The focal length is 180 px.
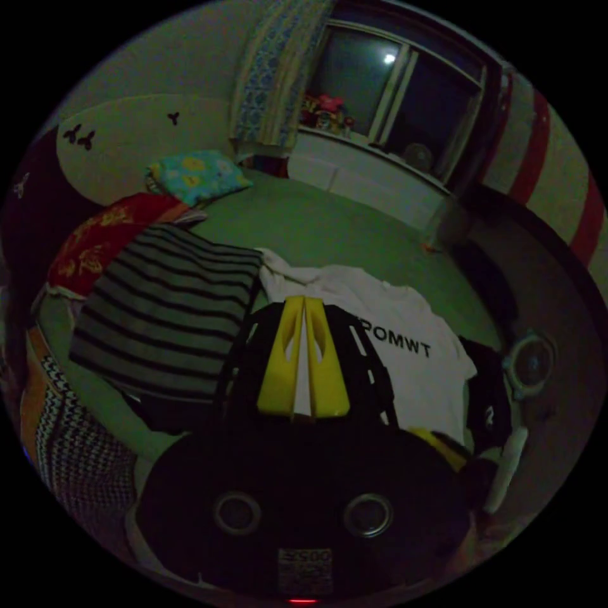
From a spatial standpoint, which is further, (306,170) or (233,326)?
(306,170)

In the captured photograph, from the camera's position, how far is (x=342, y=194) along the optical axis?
2008 mm

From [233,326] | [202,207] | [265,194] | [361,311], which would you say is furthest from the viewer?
[265,194]

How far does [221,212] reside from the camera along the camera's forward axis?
104.6 centimetres

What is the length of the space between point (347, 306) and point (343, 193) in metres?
1.97

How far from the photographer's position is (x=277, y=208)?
4.089 feet

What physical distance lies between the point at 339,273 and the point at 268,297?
387mm

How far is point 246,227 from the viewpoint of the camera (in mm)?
980

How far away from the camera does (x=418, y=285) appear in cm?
107.0

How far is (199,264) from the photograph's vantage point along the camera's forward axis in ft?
1.71

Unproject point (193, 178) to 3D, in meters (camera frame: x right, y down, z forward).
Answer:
(-0.819, -0.946, 0.901)

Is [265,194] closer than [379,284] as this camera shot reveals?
No

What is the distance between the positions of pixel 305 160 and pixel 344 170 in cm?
50.3

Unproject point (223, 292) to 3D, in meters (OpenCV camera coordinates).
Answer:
(-0.255, -0.054, 0.499)

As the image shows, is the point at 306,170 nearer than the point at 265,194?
No

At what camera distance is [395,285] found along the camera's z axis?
0.98m

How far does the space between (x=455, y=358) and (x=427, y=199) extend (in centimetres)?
224.7

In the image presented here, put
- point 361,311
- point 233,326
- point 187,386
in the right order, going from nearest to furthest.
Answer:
1. point 187,386
2. point 233,326
3. point 361,311

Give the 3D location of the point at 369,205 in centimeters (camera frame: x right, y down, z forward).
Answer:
(81.8, -140.0, 205.2)

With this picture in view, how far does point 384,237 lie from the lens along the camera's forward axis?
1.44 meters

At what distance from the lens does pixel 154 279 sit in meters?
0.40

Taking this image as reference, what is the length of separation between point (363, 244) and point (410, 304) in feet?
1.86

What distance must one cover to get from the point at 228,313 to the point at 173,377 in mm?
227
